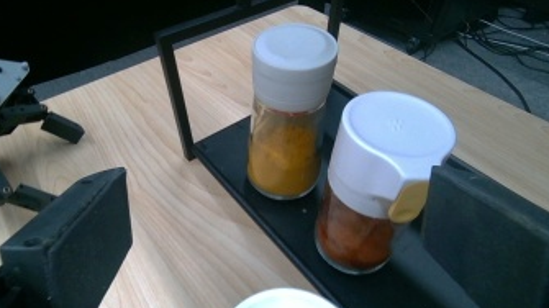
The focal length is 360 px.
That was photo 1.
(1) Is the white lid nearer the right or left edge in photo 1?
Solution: right
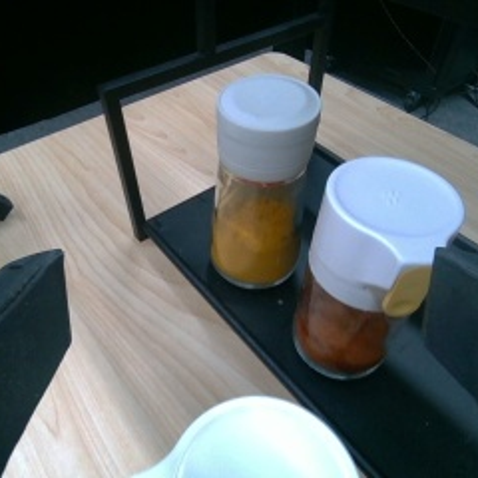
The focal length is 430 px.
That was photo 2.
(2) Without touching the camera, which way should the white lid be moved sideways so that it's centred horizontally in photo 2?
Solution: left
